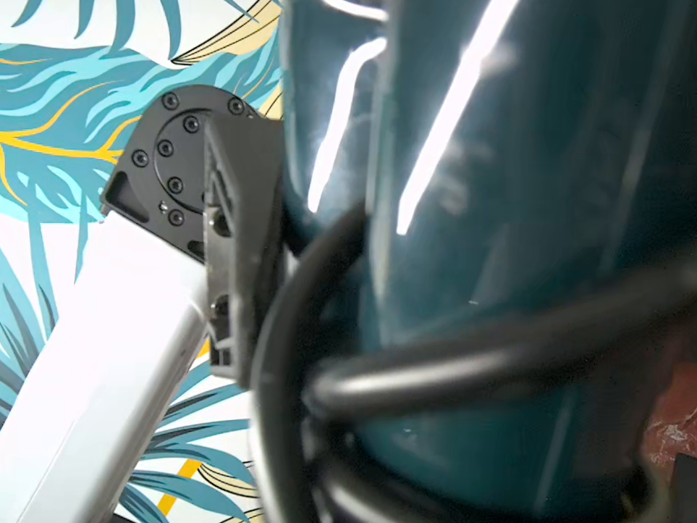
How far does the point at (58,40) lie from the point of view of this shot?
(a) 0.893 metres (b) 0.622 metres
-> b
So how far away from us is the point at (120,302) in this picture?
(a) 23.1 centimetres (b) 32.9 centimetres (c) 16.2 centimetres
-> a
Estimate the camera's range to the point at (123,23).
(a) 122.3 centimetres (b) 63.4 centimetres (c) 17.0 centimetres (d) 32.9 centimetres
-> b
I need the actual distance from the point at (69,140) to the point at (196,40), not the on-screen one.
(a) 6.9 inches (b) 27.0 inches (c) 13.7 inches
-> a
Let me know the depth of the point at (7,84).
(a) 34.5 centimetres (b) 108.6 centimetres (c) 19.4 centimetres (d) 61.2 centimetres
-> d
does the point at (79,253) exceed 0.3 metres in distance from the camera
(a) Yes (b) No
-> a
